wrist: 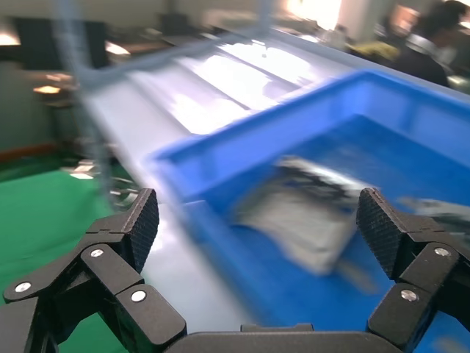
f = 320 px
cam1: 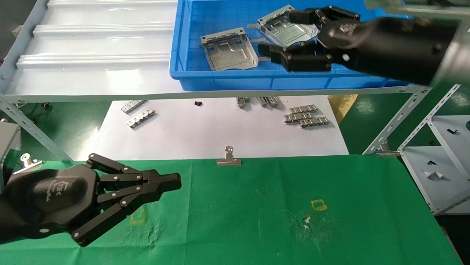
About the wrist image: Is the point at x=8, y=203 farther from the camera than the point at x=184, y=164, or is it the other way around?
the point at x=8, y=203
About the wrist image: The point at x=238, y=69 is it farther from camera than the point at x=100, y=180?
nope
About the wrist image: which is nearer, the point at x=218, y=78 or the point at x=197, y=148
the point at x=197, y=148
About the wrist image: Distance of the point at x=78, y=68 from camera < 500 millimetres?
nope
